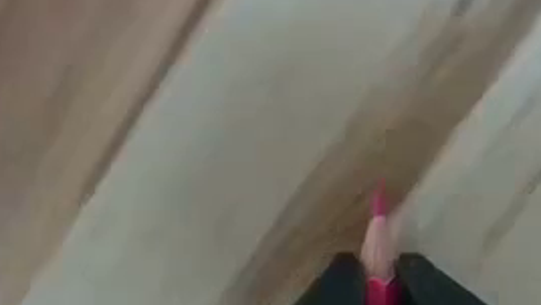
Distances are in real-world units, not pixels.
What distance is there between the point at (319, 247) and the point at (370, 229)? Use a full sentence.
Going straight from the point at (319, 247) to the point at (370, 229) covers 1.0 cm.

camera to the point at (249, 55) distance pls
Use a full sentence.
The image puts the point at (249, 55) at a depth of 10.8 cm.

Depth to the point at (539, 174), please. Use a full sentence.
The point at (539, 174) has a depth from the camera of 11.3 cm.

Need depth of the point at (319, 247) from the camera. Use a full sentence.
Measured from the camera, the point at (319, 247) is 11.4 cm away.

So how far is the point at (249, 55) from the point at (509, 213)? Use a full sentence.
The straight-line distance between the point at (249, 55) and the point at (509, 213) is 5.4 cm.

How far does the camera sit from the point at (509, 213)? Use a full sentence.
Looking through the camera, the point at (509, 213) is about 11.4 cm away.

Where along the depth axis is the point at (253, 33), counting from the camera? Tell me briefly.
The camera depth at the point at (253, 33) is 10.8 cm.

